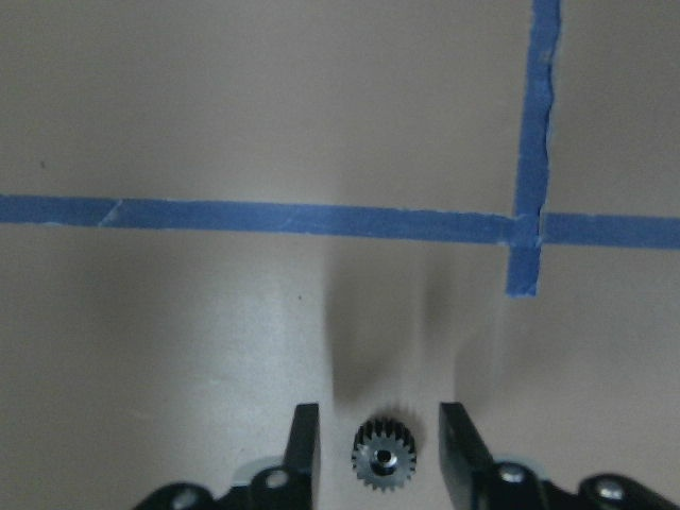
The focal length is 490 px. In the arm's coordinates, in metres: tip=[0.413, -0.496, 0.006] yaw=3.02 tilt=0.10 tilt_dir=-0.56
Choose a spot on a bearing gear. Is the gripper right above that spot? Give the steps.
Bearing gear: pixel (384, 454)
Spot straight below the gripper: (379, 422)
Offset right in the picture ~ 0.001 m
Offset up in the picture ~ -0.011 m
Picture right, in the arm's axes = (cos(yaw), sin(yaw)) = (cos(3.02), sin(3.02)) = (-0.993, 0.121)
Picture up, in the arm's axes = (-sin(yaw), cos(yaw)) = (-0.121, -0.993)
Move = offset right * picture right + offset up * picture up = 0.001 * (-0.993, 0.121) + (-0.011) * (-0.121, -0.993) = (0.000, 0.011) m
Target = tip + move = (0.413, -0.496) + (0.000, 0.011) = (0.413, -0.485) m
Distance to move = sqrt(0.000**2 + 0.011**2) = 0.011 m
Lined up (within 0.02 m)? 0.011 < 0.02, so yes
